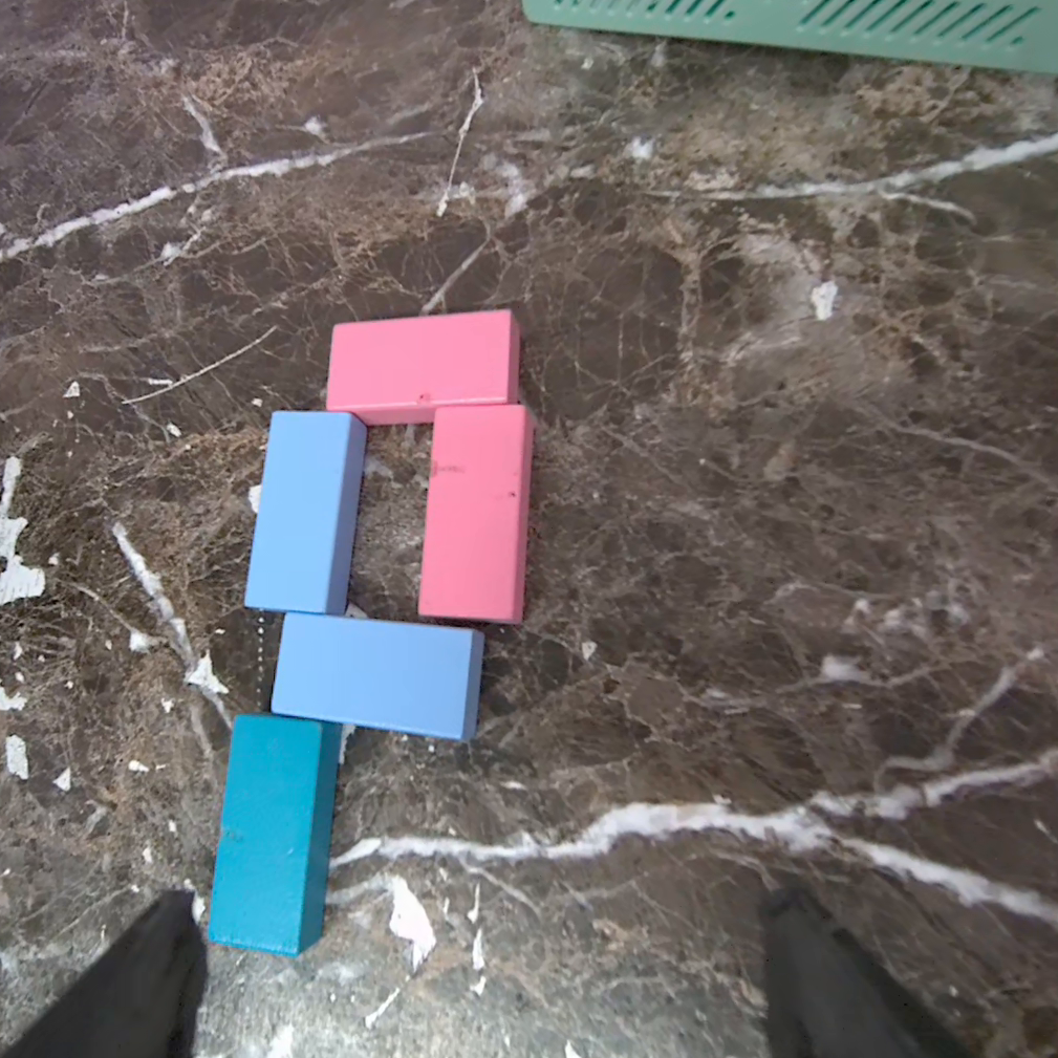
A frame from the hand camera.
**Would a 2 in slot accommodate the teal block widthwise? Answer yes or no.**
yes

**Camera distance of the teal block?**
Around 8.1 in.

